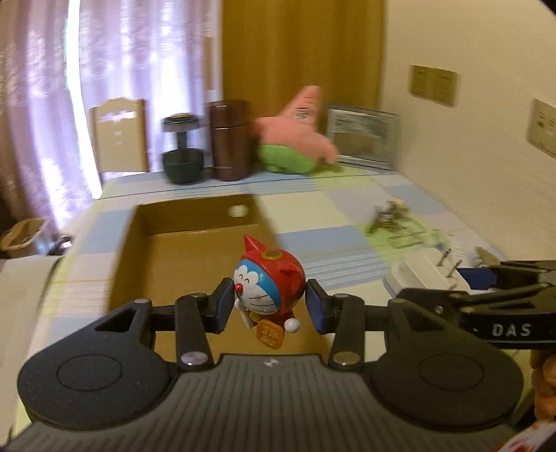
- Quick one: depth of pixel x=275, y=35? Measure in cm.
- Looks like 55.8 cm.
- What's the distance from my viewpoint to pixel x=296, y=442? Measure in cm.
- I'd say 3.5 cm.
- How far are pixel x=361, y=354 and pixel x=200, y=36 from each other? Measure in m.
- My estimate is 1.553 m.
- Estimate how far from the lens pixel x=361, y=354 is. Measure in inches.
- It's roughly 2.4 in from the lens.
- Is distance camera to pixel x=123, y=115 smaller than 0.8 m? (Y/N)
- N
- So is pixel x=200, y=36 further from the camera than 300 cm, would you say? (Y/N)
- N
